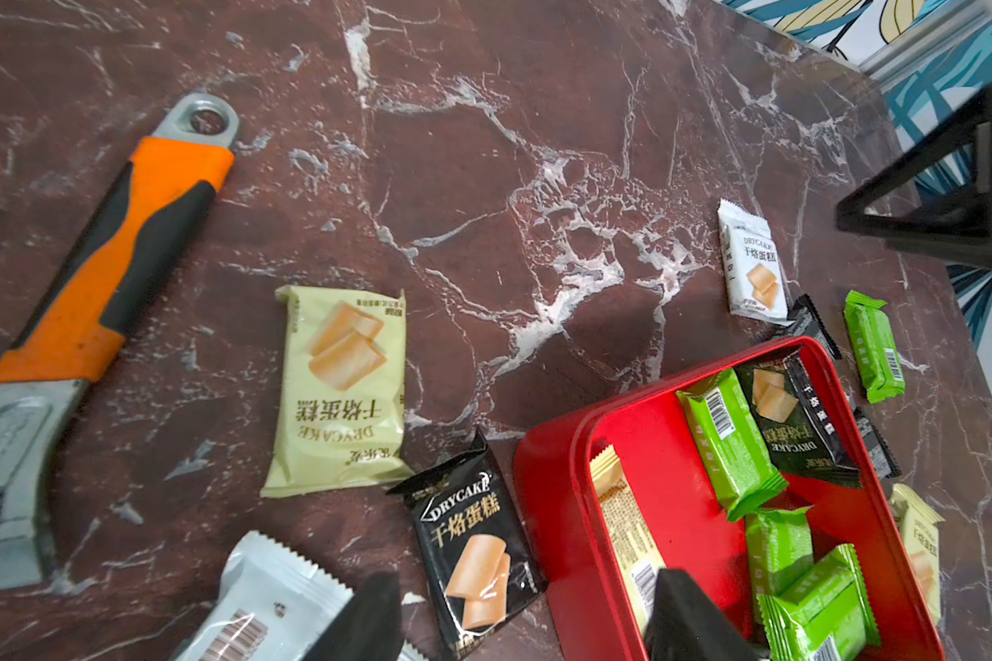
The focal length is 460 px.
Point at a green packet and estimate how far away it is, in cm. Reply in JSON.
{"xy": [747, 480], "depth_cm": 26.4}
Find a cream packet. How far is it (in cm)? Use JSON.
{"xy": [343, 358], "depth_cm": 18.1}
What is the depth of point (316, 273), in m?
0.201
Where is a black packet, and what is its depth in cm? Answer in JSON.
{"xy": [456, 497], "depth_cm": 18.3}
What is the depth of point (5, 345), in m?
0.149
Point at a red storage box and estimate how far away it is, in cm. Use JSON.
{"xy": [565, 443], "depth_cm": 18.1}
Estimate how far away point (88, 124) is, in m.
0.176
